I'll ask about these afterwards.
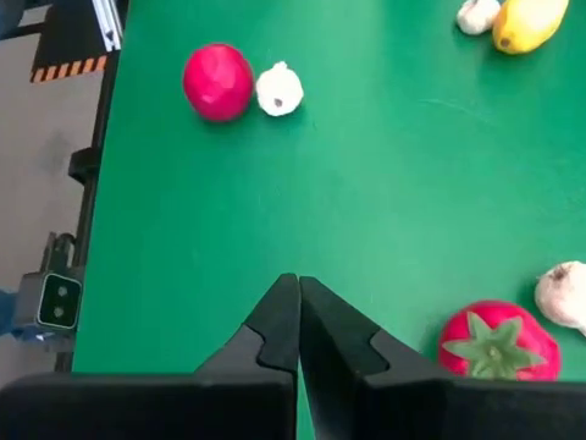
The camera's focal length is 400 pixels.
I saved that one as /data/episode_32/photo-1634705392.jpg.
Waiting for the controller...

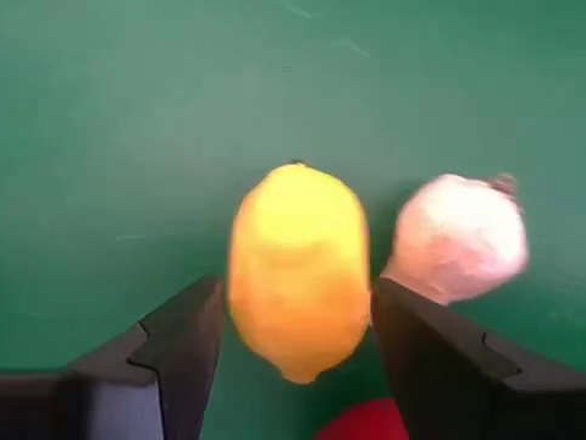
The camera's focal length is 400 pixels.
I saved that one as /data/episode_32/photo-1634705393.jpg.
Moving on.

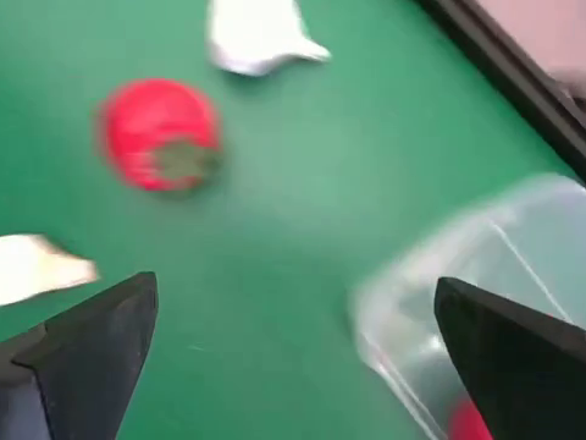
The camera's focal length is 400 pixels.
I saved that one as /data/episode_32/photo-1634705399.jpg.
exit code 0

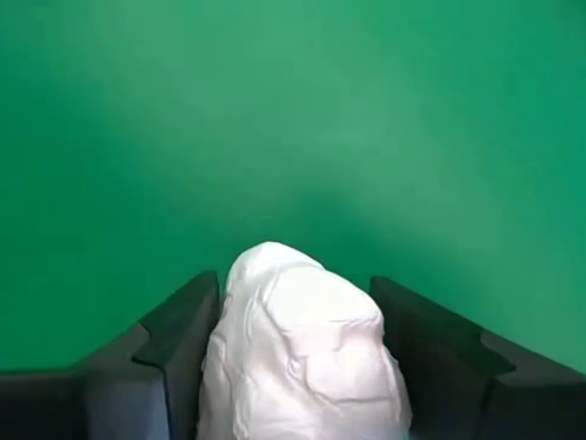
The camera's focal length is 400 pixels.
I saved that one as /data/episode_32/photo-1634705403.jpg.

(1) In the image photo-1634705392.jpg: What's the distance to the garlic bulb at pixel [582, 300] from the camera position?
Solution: 0.256 m
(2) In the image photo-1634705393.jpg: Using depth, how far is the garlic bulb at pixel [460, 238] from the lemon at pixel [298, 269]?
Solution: 0.053 m
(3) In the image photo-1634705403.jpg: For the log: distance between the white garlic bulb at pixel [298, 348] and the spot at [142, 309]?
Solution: 0.111 m
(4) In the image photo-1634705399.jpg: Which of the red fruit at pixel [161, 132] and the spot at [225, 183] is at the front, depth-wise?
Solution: the red fruit at pixel [161, 132]
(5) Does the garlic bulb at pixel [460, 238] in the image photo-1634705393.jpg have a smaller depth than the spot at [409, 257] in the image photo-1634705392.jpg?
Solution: yes
